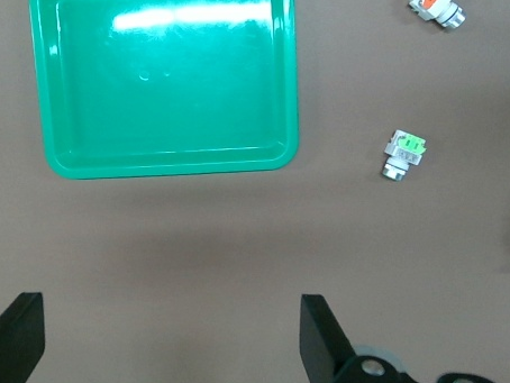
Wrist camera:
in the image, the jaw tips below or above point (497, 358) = Above.
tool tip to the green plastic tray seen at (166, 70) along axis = 42.4 cm.
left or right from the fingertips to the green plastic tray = Left.
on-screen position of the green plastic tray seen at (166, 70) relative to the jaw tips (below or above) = Above.
